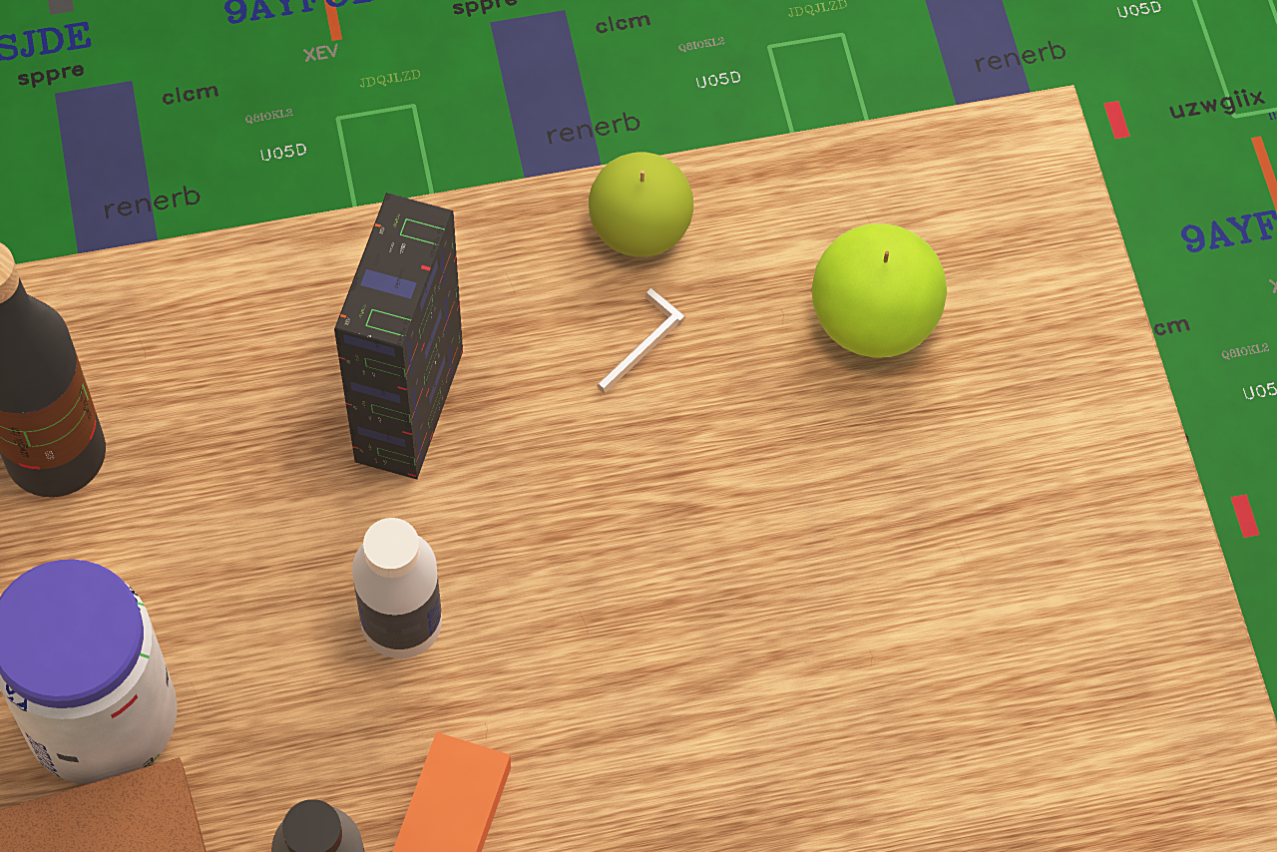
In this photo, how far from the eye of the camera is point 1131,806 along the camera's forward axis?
163.8cm

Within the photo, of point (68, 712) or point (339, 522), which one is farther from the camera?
point (339, 522)

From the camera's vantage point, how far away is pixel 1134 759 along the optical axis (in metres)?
1.65

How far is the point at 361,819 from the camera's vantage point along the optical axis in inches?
63.94

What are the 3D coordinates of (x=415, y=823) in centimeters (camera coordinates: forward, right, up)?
(160.0, -12.3, -21.9)

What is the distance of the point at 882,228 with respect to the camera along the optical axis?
1.72 m

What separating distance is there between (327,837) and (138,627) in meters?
0.15

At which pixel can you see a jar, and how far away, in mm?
(84, 671), 1512 mm

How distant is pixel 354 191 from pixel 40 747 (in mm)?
1015

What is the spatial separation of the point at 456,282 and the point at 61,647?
31.5 centimetres

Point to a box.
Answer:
(400, 335)

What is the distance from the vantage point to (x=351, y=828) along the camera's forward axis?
1.53 m

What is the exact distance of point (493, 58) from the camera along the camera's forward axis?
8.473ft

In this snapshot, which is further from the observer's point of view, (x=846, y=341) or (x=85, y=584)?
(x=846, y=341)

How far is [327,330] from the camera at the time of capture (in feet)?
5.75

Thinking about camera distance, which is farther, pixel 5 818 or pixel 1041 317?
pixel 1041 317

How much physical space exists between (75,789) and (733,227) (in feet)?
1.73

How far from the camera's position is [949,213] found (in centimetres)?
179.9

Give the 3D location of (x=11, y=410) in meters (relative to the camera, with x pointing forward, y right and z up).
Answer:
(1.596, -0.345, 0.009)
